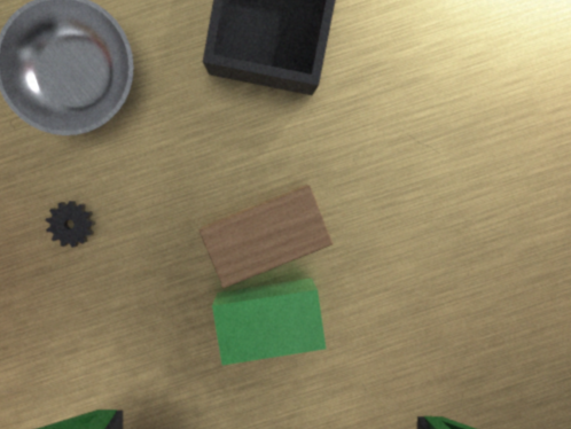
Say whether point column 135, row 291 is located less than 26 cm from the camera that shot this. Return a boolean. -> False
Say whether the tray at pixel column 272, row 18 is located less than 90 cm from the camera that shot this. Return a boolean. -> True
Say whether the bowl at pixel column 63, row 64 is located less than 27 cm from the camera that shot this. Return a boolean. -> False
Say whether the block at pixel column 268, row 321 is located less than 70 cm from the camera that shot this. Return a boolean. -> True
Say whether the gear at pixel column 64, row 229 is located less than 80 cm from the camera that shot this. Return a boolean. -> True
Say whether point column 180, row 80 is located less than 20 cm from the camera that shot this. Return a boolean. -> False
